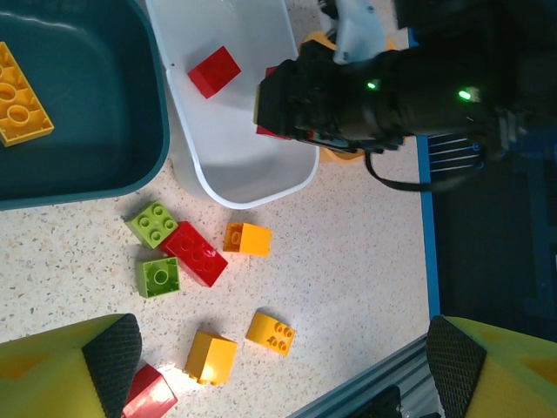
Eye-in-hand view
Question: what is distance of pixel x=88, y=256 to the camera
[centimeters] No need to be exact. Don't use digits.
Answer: Twenty-eight centimetres.

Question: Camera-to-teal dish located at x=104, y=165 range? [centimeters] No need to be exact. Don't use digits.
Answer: Twenty-nine centimetres.

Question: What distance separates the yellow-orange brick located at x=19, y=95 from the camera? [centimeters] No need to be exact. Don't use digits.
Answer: Twenty-four centimetres.

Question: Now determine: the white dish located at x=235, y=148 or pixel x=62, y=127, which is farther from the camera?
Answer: The white dish located at x=235, y=148.

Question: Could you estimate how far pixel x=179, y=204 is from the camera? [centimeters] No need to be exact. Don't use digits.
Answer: Thirty-four centimetres.

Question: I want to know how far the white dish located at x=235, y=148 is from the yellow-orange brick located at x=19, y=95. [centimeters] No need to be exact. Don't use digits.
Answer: Twenty centimetres.

